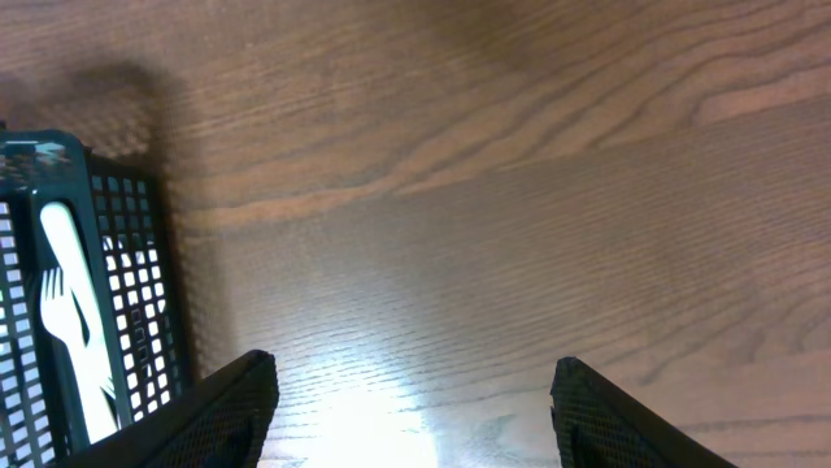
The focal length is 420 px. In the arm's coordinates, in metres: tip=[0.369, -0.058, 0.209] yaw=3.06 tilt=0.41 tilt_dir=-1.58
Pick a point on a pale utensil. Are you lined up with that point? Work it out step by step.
Pale utensil: pixel (59, 313)
Going straight down, the gripper lands at: (421, 273)
Offset right in the picture ≈ -0.271 m
Offset up in the picture ≈ -0.033 m
Picture right, in the arm's axes = (cos(yaw), sin(yaw)) = (cos(3.06), sin(3.06)) = (-0.997, 0.082)
Picture up, in the arm's axes = (-sin(yaw), cos(yaw)) = (-0.082, -0.997)
Move = offset right × picture right + offset up × picture up = -0.271 × (-0.997, 0.082) + (-0.033) × (-0.082, -0.997) = (0.273, 0.011) m
New position = tip + move = (0.369, -0.058) + (0.273, 0.011) = (0.642, -0.047) m
Distance to move = √(0.273² + 0.011²) = 0.273 m
Lined up (within 0.02 m)? 0.273 ≥ 0.02, so no
